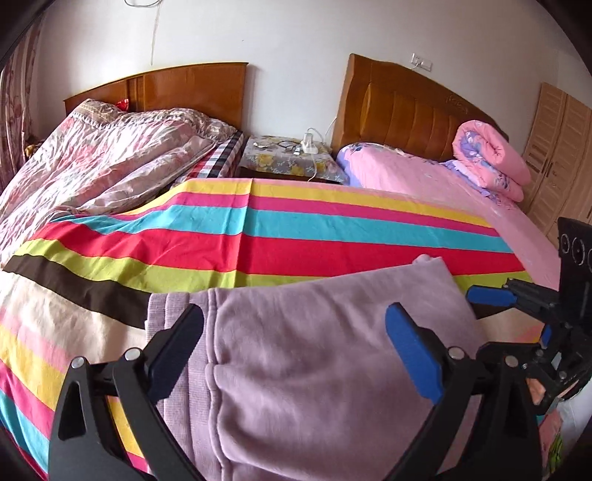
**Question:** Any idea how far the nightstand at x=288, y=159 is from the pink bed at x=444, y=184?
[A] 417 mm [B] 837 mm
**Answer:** [B] 837 mm

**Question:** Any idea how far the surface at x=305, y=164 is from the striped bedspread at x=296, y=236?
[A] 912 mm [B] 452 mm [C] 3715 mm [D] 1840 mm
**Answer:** [A] 912 mm

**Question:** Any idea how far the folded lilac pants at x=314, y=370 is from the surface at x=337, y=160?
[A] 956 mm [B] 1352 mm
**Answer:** [B] 1352 mm

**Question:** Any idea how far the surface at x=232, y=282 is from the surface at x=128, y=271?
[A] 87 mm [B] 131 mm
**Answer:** [B] 131 mm

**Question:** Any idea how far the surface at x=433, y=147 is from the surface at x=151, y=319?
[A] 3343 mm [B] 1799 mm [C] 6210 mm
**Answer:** [B] 1799 mm

